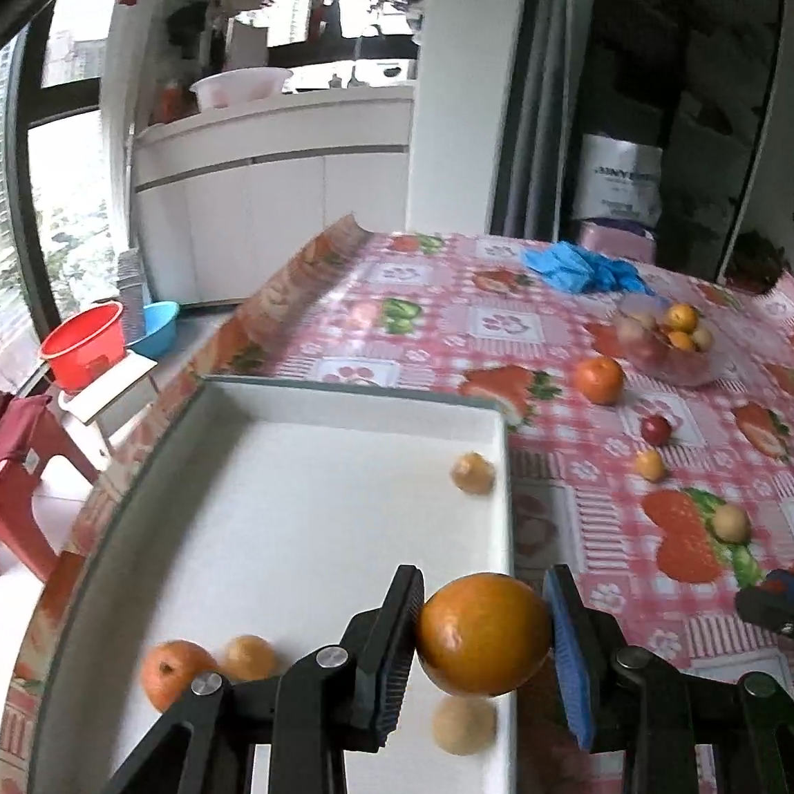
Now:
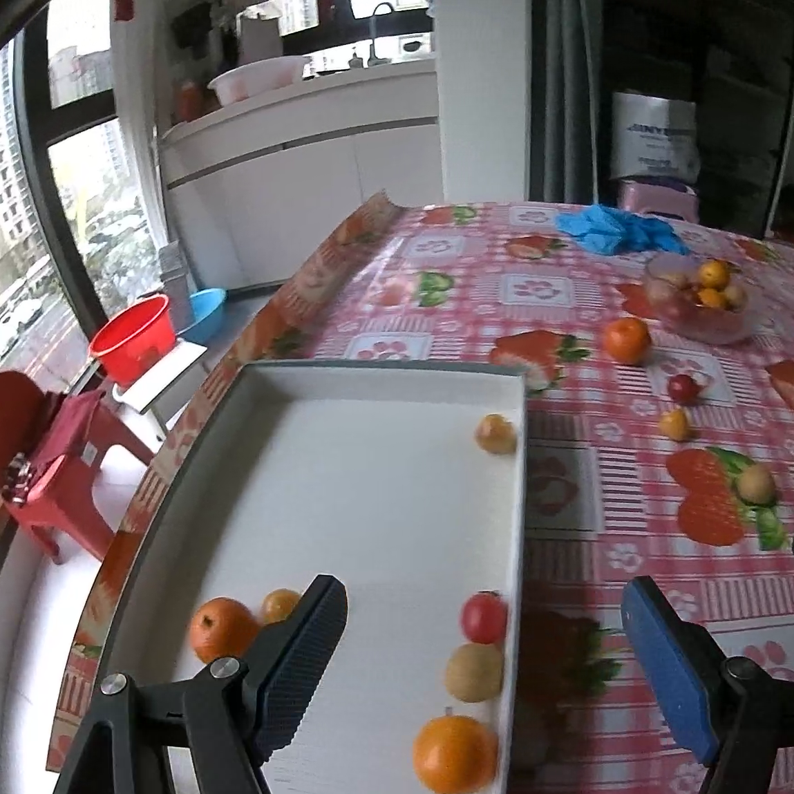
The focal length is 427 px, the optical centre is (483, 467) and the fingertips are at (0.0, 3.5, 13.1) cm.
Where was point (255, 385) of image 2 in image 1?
[215, 402]
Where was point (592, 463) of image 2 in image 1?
[570, 502]
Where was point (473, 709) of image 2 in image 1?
[462, 758]
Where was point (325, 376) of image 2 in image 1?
[291, 398]
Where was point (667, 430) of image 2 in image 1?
[642, 469]
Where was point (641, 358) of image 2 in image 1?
[614, 398]
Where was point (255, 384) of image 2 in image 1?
[215, 401]
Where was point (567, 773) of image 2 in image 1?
out of view
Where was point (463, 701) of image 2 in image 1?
[451, 752]
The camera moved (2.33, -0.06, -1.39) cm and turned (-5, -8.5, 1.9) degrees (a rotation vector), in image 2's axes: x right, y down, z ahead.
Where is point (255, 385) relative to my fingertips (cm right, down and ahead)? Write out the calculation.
Match in image 1: (215, 402)
Lens distortion: too large to triangulate
Depth by eye ~ 29.5 cm
Right of the camera ~ -17.8 cm
Down from the camera ~ -6.4 cm
From the fingertips = (right, down, depth) - fingertips = (-17.8, -6.4, 29.5) - (0.0, 3.5, 13.1) = (-17.8, -9.9, 16.4) cm
Is that point where the fingertips would close? no
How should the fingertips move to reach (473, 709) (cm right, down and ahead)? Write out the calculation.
Match in image 1: (462, 758)
Lens distortion: significant, but it mostly cancels in the depth
Corrected for the turn = (462, 758) rotated by (5, 8.5, -1.9) degrees = (534, 707)
Shift in x = 534 - 473 = 61 px
Pixels from centre = 534 - 483 = 51 px
Depth = (focal length * move right - pixels from centre * move ahead) / shift = (427 * 2.33 - 51 * (-1.39)) / 61 = (994.91 - (-70.89)) / 61 = 1065.8 / 61 = 17.5 cm
Right of the camera ~ -0.5 cm
Down from the camera ~ 11.2 cm
From the fingertips = (right, down, depth) - fingertips = (-0.5, 11.2, 17.5) - (0.0, 3.5, 13.1) = (-0.5, 7.7, 4.4) cm
Is that point where the fingertips would close? no
